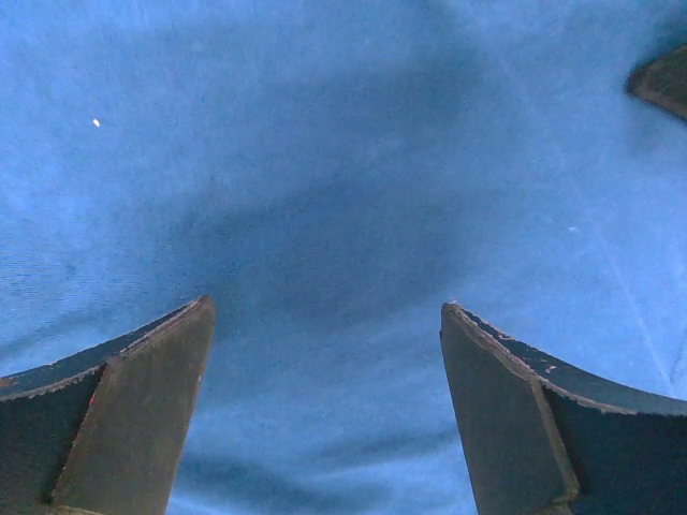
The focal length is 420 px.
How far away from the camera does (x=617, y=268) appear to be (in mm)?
227

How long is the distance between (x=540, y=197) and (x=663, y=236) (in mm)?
92

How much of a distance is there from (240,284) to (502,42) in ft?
0.485

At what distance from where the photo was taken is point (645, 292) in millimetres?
239

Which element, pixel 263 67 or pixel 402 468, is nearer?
pixel 263 67

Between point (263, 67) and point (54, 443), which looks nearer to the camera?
point (54, 443)

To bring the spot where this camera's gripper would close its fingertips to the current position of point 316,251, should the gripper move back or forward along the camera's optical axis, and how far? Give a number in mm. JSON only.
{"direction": "forward", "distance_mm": 22}

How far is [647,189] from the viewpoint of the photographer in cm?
22.0

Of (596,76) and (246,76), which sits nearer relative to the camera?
(246,76)

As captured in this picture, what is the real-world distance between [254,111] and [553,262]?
0.527 ft

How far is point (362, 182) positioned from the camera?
170 mm

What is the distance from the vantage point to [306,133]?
0.522ft

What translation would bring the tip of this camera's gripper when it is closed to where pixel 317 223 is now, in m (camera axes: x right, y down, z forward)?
(-0.004, -0.032, 0.019)

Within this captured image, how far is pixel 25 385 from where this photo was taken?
0.071m

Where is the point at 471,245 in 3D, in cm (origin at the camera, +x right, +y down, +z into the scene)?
(6.0, -0.7, 19.3)

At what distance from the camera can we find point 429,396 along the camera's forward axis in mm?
207

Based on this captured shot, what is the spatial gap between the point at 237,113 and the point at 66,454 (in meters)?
0.117

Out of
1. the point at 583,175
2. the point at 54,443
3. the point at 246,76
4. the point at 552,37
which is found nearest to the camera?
the point at 54,443

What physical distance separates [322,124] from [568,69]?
4.65 inches

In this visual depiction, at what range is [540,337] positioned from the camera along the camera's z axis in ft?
0.724

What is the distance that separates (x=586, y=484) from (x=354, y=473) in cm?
16.2

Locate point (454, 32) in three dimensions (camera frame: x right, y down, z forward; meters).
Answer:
(0.045, -0.091, 0.167)

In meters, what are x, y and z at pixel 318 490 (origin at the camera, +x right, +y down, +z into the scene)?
(-0.011, 0.111, 0.200)

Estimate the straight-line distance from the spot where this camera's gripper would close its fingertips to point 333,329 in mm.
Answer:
35

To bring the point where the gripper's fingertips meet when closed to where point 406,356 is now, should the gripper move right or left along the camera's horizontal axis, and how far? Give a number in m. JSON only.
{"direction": "right", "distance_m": 0.036}

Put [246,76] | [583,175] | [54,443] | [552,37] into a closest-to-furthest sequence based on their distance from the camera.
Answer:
[54,443], [246,76], [552,37], [583,175]

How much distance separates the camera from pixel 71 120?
0.135 metres
